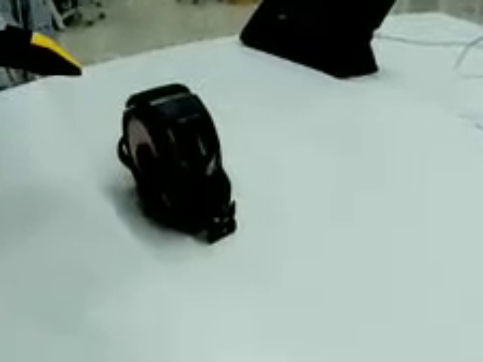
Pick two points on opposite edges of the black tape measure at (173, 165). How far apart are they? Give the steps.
Real size ≈ 10.1 cm
Edges: (154, 88), (190, 232)
Size in pixels = √((190 - 154)² + (232 - 88)²) = 148 px
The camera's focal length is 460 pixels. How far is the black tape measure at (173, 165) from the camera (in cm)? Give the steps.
Depth = focal length · real size / size in pixels = 460 · 10.1 / 148 = 31.4 cm
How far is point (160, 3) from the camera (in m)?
4.271
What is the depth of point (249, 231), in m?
0.312
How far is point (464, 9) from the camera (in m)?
3.876
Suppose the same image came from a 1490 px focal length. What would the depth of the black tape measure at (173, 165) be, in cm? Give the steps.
Depth = focal length · real size / size in pixels = 1490 · 10.1 / 148 = 101.7 cm
